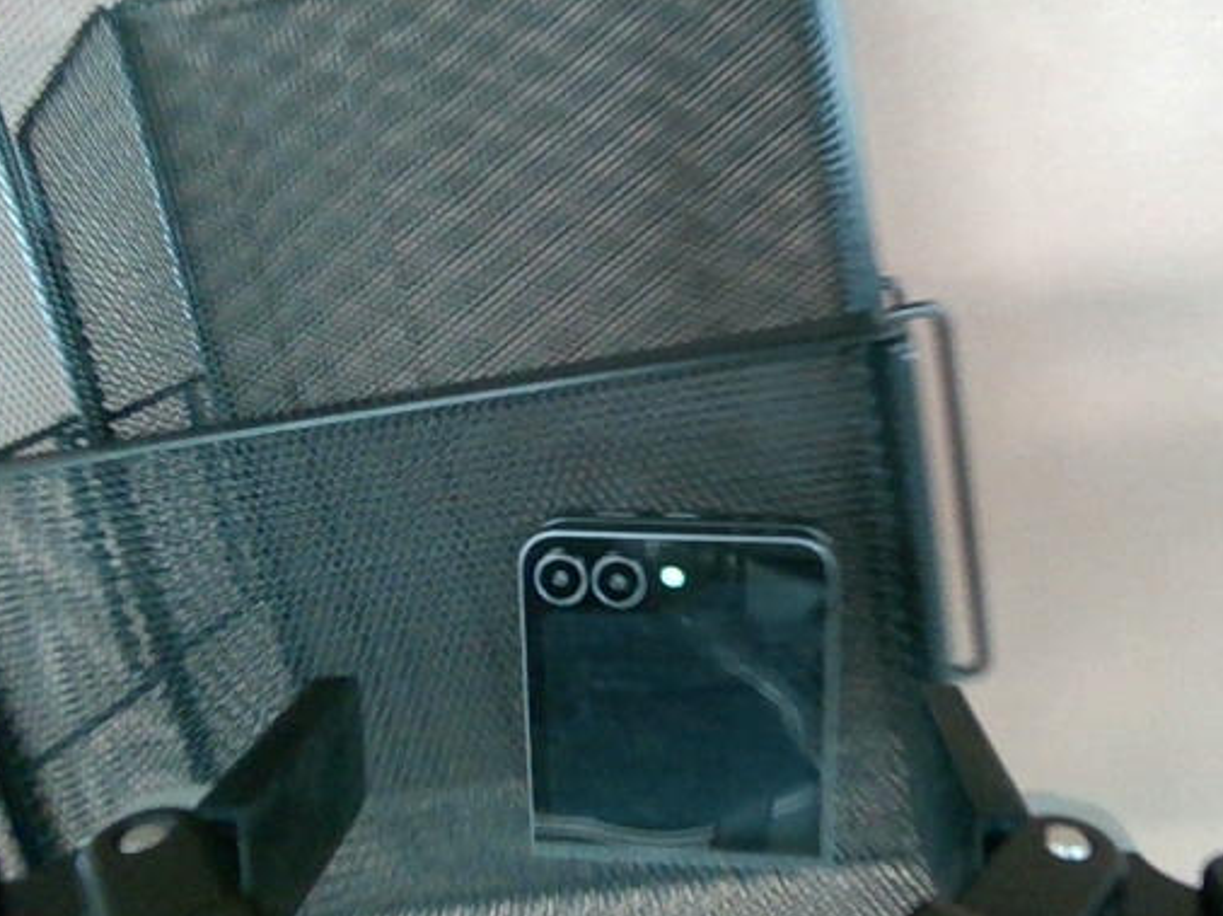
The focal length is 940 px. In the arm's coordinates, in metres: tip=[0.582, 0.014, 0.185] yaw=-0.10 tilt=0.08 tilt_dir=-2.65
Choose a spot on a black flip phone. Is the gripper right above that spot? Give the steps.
Black flip phone: pixel (680, 690)
Spot straight below the gripper: (671, 596)
Error right in the picture ≈ 0.001 m
Error up in the picture ≈ -0.023 m
Picture right, in the arm's axes = (cos(yaw), sin(yaw)) = (cos(-0.10), sin(-0.10)) = (0.995, -0.100)
Picture up, in the arm's axes = (-sin(yaw), cos(yaw)) = (0.100, 0.995)
Move = error right · picture right + error up · picture up = 0.001 · (0.995, -0.100) + (-0.023) · (0.100, 0.995) = (-0.001, -0.023) m
Target = tip + move = (0.582, 0.014) + (-0.001, -0.023) = (0.581, -0.009) m
Distance to move = √((-0.001)² + (-0.023)²) = 0.023 m
Lined up (within 0.02 m)? 0.023 ≥ 0.02, so no
